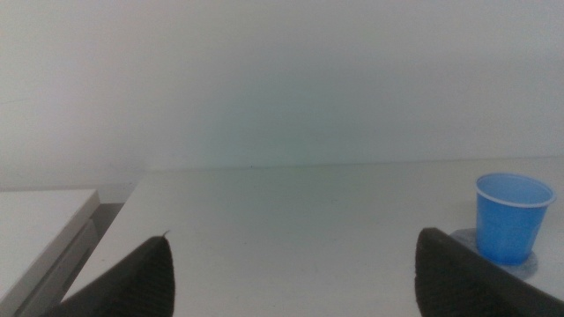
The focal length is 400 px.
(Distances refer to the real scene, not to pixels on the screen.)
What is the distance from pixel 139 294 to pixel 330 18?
54.2cm

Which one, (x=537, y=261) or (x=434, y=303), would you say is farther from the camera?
(x=537, y=261)

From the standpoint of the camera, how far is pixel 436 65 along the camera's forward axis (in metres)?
0.607

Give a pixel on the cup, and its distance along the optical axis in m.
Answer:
(511, 217), 0.386 m

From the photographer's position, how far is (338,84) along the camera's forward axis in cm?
61.3

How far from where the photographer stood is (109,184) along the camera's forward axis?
678 millimetres

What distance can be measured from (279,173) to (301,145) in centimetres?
6.1

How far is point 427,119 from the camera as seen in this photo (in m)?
0.643

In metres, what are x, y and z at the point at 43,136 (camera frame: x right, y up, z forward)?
(-0.386, 0.038, 0.638)

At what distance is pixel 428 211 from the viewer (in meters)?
0.516

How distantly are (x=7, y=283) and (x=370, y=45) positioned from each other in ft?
1.771

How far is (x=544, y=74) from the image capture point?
618 mm

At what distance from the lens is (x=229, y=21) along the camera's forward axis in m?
0.570

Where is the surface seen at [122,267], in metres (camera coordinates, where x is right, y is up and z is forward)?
(-0.039, -0.025, 0.095)

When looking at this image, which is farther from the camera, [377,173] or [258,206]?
[377,173]

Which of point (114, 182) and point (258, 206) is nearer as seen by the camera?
point (258, 206)

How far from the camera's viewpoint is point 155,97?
61.5cm

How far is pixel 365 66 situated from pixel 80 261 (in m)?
0.487
